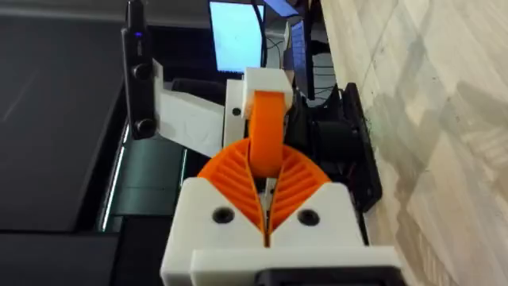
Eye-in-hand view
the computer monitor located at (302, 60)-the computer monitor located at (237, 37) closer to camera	The computer monitor located at (302, 60)
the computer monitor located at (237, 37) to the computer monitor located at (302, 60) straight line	1195 millimeters
